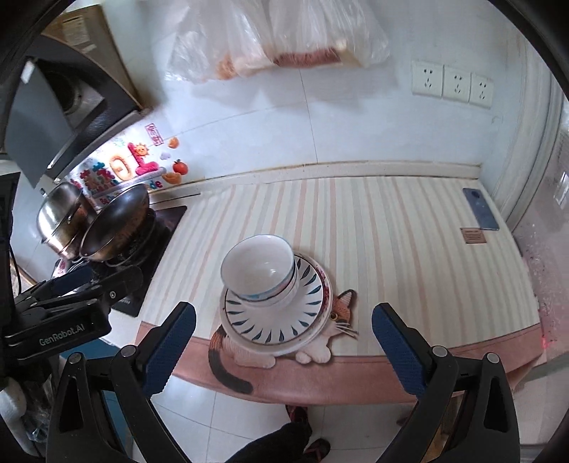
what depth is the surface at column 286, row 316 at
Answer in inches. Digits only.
13.9
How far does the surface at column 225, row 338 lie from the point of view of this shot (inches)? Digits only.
14.5
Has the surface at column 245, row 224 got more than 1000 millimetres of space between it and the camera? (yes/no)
No.
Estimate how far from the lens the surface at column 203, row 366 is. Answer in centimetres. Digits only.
34.0
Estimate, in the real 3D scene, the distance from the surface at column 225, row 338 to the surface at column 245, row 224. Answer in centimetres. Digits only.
28.5
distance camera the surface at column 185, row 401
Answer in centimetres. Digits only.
90.6
